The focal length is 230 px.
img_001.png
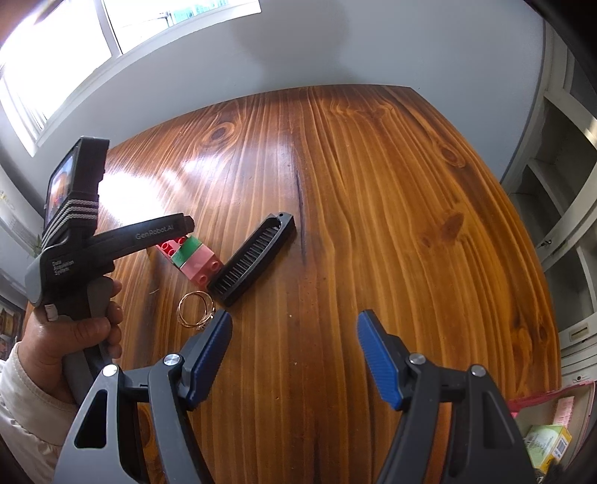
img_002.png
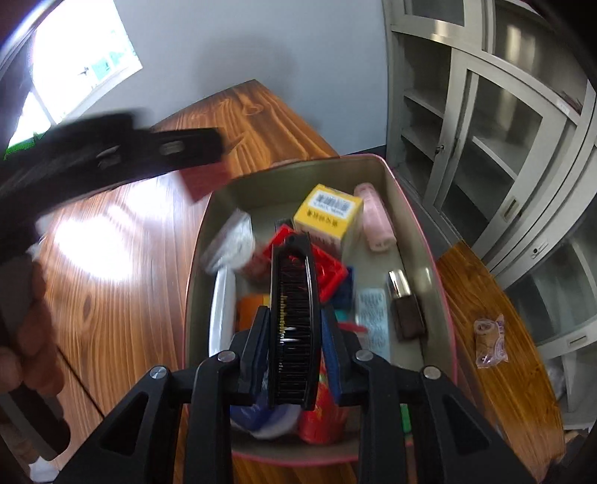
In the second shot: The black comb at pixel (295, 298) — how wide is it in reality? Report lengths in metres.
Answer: 0.023
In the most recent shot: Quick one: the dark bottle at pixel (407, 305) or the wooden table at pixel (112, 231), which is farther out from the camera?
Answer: wooden table
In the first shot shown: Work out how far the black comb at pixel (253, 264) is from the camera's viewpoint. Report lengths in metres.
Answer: 0.193
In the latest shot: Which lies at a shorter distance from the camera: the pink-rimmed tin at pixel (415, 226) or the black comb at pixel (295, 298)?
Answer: black comb
